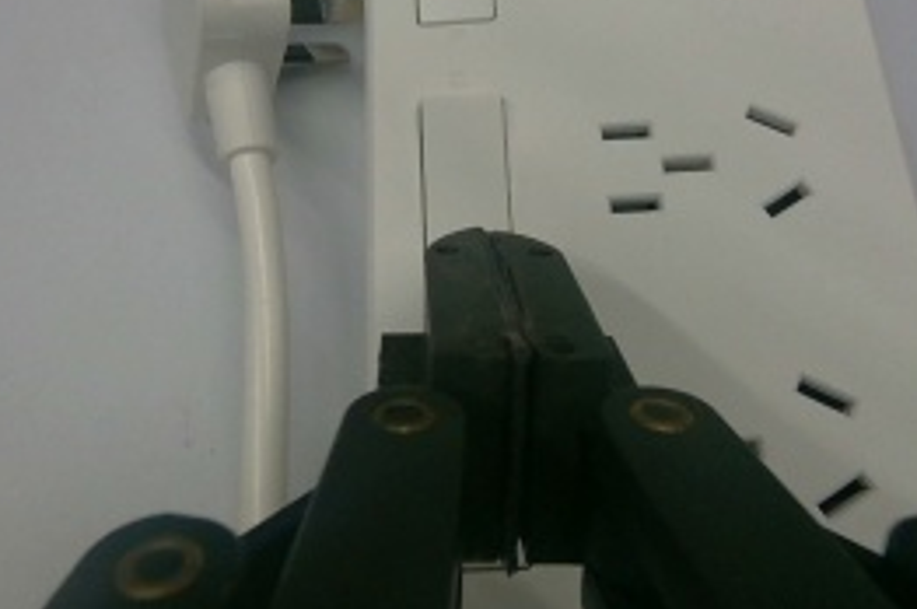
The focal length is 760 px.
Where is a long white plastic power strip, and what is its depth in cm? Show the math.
Location: (628, 99)
Endpoints: (372, 189), (911, 189)
Size in pixels = 911 - 372 = 539 px
Actual size ≈ 8.3 cm
Distance from the camera = focal length * actual size / size in pixels = 760 * 8.3 / 539 = 11.7 cm
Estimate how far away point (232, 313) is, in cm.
14.5
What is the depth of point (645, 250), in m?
0.116
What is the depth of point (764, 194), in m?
0.117
